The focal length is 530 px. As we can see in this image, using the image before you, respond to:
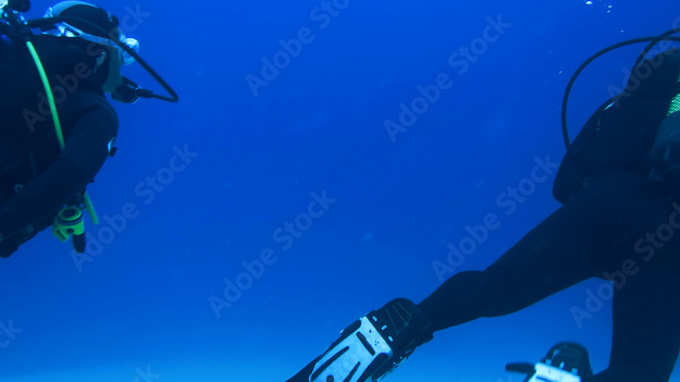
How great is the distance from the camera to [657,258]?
2527 mm

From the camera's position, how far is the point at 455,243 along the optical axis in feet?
165

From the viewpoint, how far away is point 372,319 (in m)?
2.82

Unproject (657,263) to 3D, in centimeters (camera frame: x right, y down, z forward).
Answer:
(159, 37, 253)

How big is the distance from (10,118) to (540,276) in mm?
2937

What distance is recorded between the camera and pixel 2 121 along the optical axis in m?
2.93

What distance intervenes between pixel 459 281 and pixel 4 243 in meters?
2.64

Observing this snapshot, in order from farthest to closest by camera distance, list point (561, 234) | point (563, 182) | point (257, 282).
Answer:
point (257, 282) → point (563, 182) → point (561, 234)

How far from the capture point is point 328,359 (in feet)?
9.04

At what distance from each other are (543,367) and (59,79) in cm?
308

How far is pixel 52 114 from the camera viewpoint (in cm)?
294

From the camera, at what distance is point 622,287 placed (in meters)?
2.65

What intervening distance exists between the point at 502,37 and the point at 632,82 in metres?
50.5

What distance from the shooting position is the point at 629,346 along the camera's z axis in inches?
100

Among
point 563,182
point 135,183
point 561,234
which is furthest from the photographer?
point 135,183

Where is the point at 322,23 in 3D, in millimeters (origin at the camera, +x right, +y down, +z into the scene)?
(-1685, -17649, 55852)

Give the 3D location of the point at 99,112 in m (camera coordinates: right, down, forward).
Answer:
(-1.38, -0.45, 3.14)

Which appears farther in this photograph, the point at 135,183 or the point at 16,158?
the point at 135,183

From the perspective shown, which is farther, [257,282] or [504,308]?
[257,282]

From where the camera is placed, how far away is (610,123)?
9.63ft

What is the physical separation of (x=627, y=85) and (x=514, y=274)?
1.44 metres

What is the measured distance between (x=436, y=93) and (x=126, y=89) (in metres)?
49.7

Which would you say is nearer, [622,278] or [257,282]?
[622,278]
